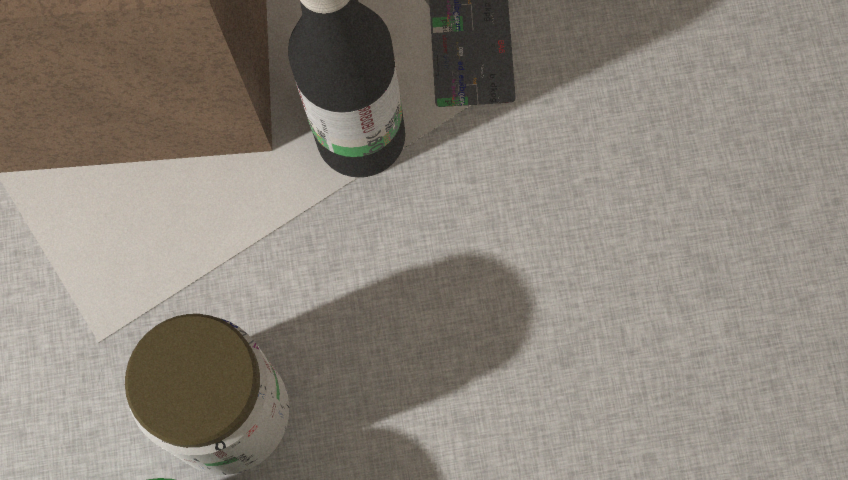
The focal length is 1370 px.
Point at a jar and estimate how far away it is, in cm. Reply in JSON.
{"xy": [206, 394], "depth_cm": 75.1}
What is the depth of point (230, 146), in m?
0.899
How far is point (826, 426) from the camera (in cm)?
84.7
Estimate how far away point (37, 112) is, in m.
0.823
